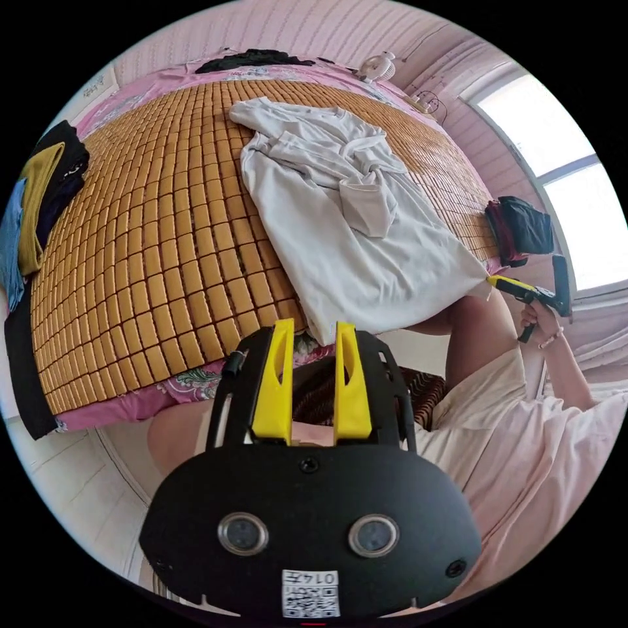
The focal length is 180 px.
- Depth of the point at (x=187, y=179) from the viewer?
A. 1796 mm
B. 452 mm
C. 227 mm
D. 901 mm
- C
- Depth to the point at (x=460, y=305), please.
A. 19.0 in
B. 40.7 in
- A
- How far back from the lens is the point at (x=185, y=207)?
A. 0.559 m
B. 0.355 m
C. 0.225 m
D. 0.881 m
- C
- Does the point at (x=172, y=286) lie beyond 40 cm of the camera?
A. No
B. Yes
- A
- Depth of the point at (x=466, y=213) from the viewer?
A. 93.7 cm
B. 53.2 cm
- B
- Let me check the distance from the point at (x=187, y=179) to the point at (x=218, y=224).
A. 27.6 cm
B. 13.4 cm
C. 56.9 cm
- B
